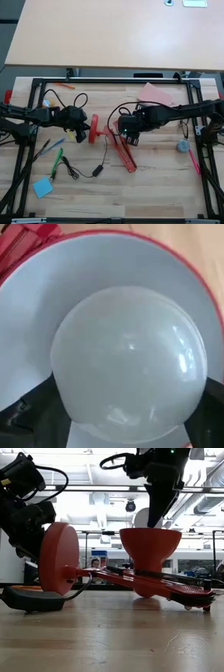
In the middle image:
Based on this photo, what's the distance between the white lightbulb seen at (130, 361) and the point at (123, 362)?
~0.002 metres.

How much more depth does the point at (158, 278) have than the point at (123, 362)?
~0.041 metres.

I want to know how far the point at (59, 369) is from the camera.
~0.082 metres.

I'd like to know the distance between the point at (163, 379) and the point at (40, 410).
~0.037 metres.

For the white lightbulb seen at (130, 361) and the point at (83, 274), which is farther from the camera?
The point at (83, 274).

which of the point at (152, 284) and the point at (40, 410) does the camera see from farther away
The point at (152, 284).

